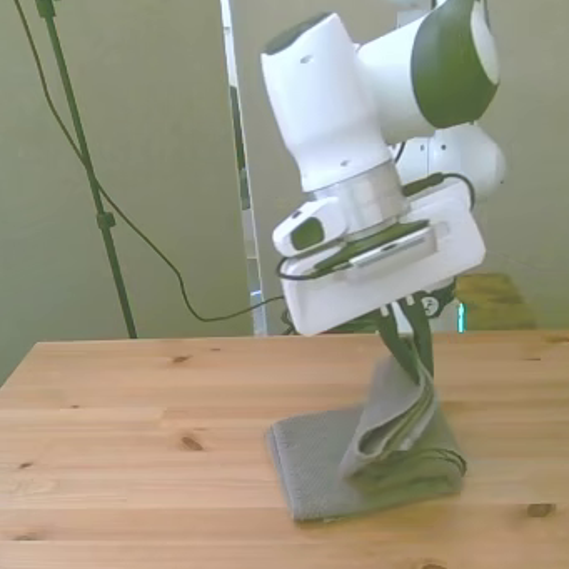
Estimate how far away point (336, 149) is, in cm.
56.2
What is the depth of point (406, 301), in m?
0.647
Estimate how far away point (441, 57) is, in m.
0.554
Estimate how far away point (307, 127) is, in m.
0.556
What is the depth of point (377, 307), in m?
0.644
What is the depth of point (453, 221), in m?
0.621
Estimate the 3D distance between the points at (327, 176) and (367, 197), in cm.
3.9
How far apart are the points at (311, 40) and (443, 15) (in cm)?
11.7
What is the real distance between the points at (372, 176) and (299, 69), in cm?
10.4
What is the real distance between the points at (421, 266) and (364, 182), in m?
0.103
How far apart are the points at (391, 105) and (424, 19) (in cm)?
7.4
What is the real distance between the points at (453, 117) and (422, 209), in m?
0.083
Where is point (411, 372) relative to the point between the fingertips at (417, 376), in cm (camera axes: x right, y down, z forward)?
-0.9, -0.3, -1.5
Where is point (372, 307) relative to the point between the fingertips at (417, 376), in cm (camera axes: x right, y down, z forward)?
-5.0, -6.6, -4.4
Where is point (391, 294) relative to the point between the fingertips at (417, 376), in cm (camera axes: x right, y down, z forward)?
-3.3, -7.8, -5.2
